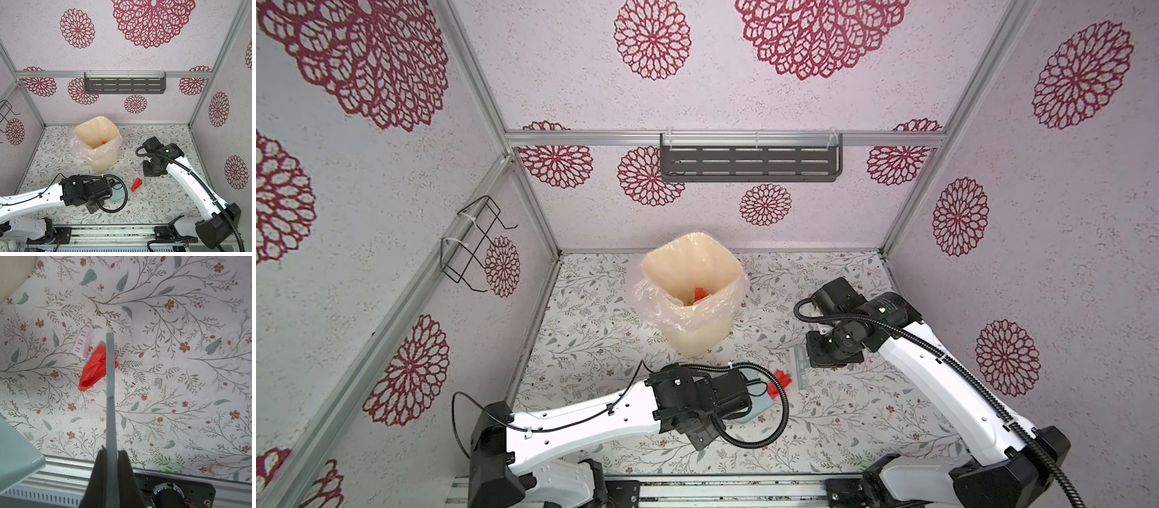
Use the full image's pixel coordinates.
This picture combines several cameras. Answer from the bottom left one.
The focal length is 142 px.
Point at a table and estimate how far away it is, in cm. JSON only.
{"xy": [218, 365], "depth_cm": 26.2}
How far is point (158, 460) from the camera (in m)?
0.312
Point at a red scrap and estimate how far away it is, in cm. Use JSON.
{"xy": [95, 367], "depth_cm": 27.6}
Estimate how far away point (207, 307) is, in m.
0.245
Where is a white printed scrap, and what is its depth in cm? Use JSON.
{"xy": [84, 342], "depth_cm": 26.7}
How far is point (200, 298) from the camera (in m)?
0.243
